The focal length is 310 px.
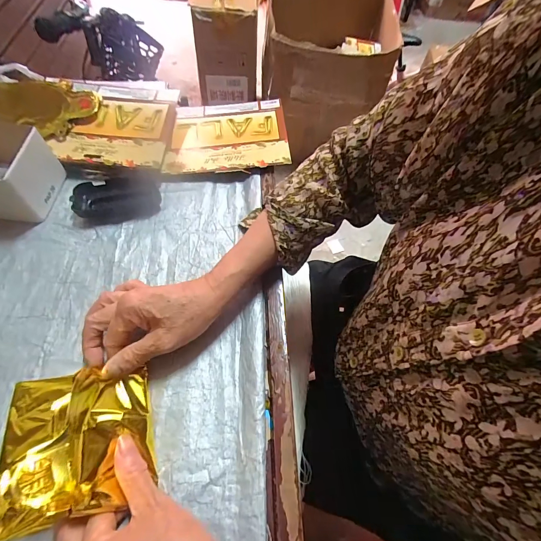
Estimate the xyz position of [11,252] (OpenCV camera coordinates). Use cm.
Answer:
(-33.0, -2.3, 39.5)

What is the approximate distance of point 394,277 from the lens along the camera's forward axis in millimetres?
274

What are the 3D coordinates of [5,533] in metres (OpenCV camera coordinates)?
(-0.218, 0.216, 0.255)

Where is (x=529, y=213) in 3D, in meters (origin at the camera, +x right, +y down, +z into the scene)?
(0.151, -0.033, 0.181)

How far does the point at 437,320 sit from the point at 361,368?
0.114 meters

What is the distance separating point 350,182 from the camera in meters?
0.341

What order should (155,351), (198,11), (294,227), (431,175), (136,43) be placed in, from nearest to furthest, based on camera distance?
(431,175) → (155,351) → (294,227) → (136,43) → (198,11)

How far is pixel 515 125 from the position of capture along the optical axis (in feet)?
0.608

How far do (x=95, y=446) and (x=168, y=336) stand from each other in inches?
4.39

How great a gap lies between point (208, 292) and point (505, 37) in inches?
10.96

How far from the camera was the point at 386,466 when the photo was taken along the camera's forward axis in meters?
0.348

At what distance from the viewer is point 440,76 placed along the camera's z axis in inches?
9.65

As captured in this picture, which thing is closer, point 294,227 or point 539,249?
point 539,249

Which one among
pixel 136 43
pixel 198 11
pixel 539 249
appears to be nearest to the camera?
pixel 539 249

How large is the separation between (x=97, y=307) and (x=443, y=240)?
333 millimetres

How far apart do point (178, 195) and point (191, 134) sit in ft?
0.384

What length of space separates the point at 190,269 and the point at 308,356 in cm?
25.7

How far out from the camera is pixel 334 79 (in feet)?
3.905

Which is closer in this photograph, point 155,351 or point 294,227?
point 155,351

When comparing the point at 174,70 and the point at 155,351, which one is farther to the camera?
the point at 174,70

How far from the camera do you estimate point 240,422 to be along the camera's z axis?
0.304m

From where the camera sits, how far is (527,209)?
0.599 feet

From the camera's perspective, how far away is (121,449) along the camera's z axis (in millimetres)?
266
